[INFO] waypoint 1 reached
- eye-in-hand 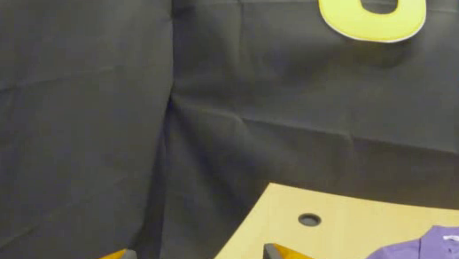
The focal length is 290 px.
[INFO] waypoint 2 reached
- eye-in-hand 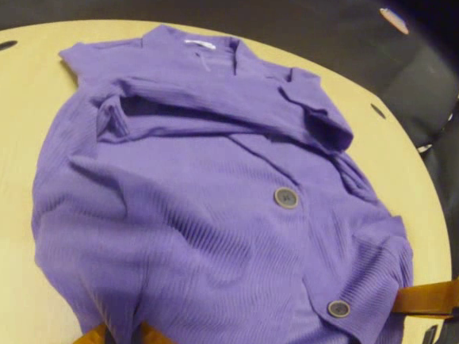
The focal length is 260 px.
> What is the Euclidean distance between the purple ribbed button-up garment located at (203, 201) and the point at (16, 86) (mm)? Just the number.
290
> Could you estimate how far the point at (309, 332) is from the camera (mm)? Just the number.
161
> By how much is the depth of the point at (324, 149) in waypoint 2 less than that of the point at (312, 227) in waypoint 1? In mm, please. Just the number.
290
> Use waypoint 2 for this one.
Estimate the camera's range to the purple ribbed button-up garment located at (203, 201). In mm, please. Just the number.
191
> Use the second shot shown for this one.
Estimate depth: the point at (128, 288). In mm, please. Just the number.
126
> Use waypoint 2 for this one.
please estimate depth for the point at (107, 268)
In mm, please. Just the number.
127
